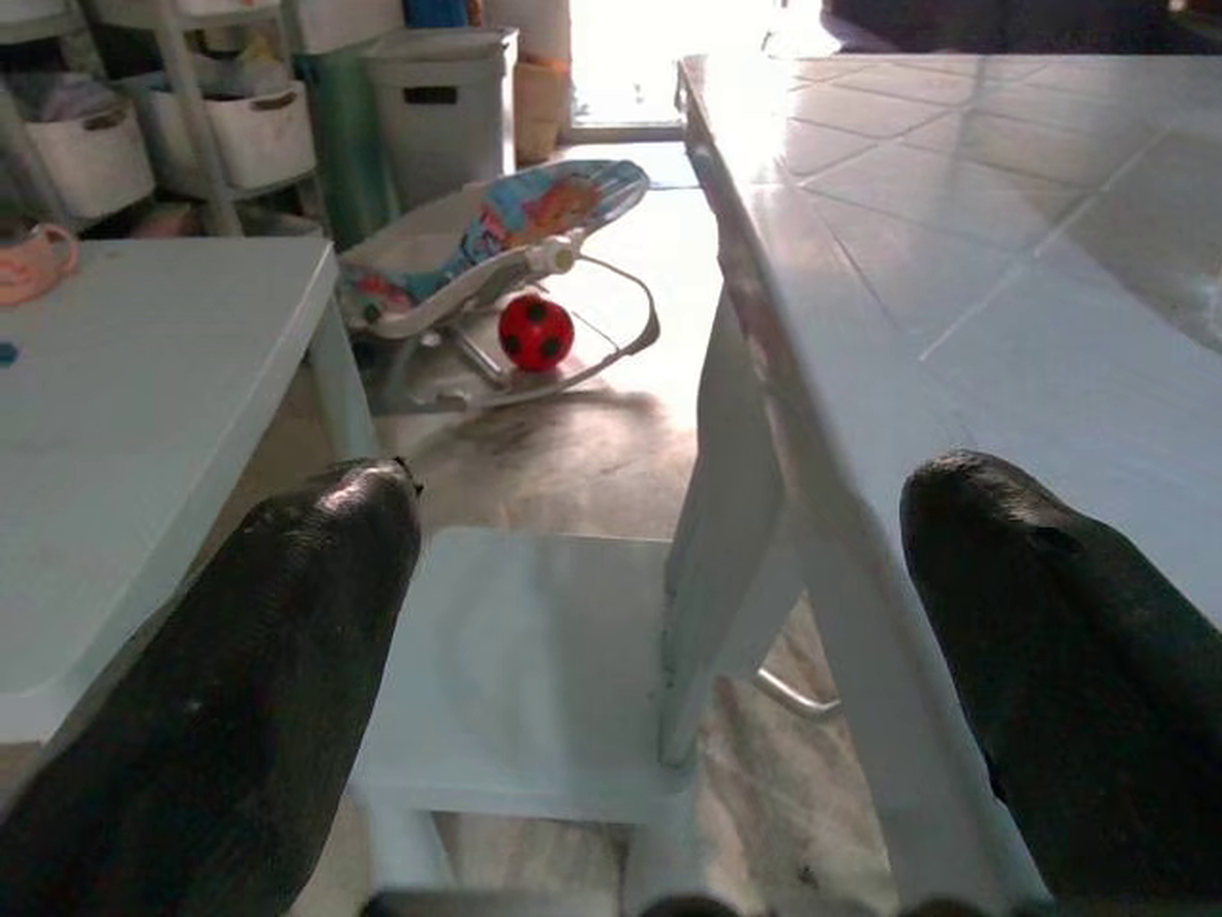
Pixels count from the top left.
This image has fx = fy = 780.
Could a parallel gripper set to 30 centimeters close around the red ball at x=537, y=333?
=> yes
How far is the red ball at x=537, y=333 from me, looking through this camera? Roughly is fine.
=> 1.45 meters
